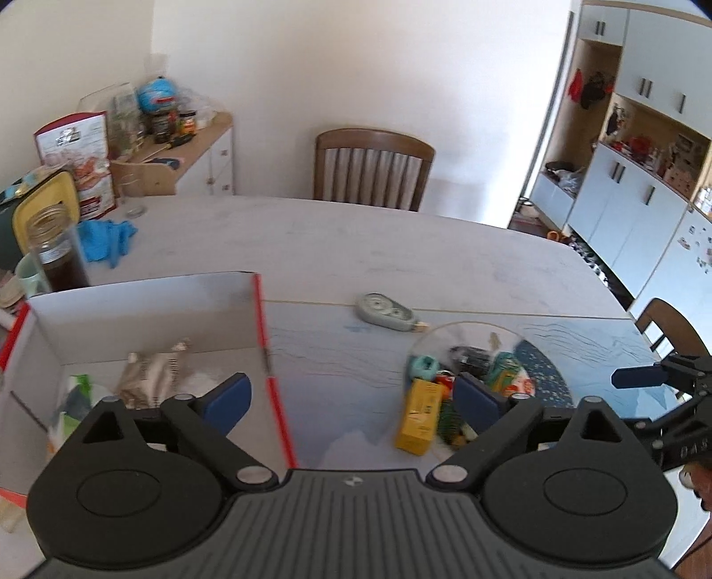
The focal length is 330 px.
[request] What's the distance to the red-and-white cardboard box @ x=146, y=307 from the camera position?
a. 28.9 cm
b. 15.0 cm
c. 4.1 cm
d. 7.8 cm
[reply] a. 28.9 cm
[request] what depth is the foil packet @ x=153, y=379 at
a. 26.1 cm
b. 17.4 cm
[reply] a. 26.1 cm
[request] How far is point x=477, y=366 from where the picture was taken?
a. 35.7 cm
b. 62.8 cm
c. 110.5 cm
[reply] a. 35.7 cm
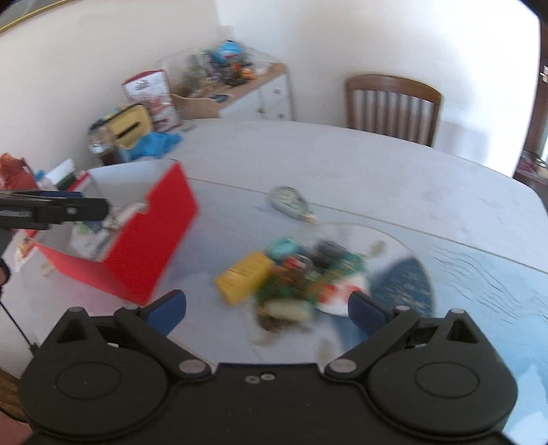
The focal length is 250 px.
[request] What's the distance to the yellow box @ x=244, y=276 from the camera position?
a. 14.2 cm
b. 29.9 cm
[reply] b. 29.9 cm
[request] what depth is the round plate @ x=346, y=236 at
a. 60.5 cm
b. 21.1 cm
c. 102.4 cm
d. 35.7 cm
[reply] d. 35.7 cm
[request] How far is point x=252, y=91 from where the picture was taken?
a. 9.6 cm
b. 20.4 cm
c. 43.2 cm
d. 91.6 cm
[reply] d. 91.6 cm
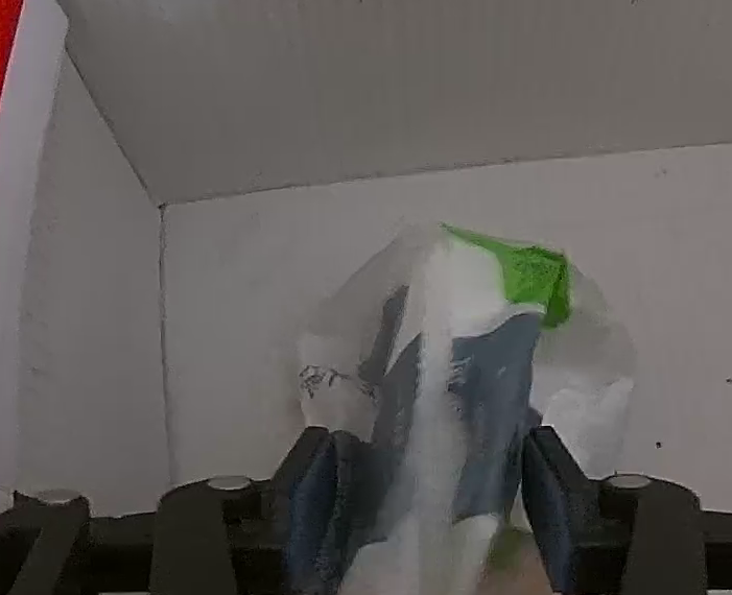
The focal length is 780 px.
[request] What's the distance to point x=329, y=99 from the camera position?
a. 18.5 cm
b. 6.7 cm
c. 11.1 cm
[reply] a. 18.5 cm
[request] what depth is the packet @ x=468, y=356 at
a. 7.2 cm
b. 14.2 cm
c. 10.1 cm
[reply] b. 14.2 cm
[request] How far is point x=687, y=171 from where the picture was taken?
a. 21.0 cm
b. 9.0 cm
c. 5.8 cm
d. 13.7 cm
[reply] a. 21.0 cm
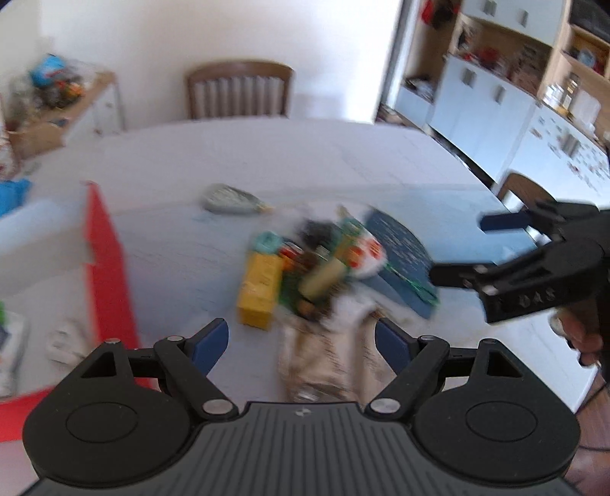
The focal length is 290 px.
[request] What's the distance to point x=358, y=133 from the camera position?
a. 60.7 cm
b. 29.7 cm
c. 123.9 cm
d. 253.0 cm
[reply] a. 60.7 cm
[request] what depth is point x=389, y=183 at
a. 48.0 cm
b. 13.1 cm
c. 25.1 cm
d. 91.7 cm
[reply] a. 48.0 cm
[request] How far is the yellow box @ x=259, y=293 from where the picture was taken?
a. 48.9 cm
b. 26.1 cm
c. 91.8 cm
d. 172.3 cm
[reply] b. 26.1 cm
